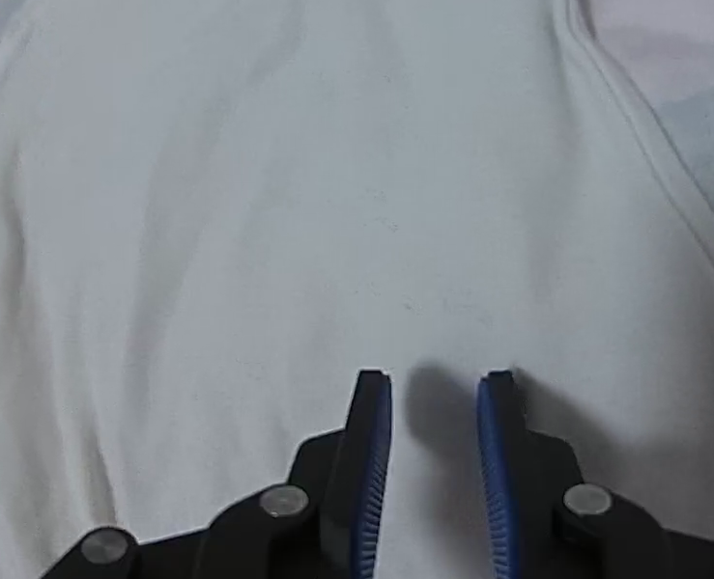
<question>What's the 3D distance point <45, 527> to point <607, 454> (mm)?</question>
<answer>About 235 millimeters.</answer>
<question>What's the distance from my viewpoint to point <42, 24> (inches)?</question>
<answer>Estimated at 15.4 inches.</answer>
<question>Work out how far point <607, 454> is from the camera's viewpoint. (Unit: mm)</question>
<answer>Approximately 113 millimeters.</answer>
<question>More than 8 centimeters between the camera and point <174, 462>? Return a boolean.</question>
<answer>true</answer>
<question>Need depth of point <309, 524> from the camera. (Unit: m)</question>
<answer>Point <309, 524> sits about 0.081 meters away.</answer>
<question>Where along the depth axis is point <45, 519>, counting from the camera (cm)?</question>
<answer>Estimated at 22.7 centimeters.</answer>
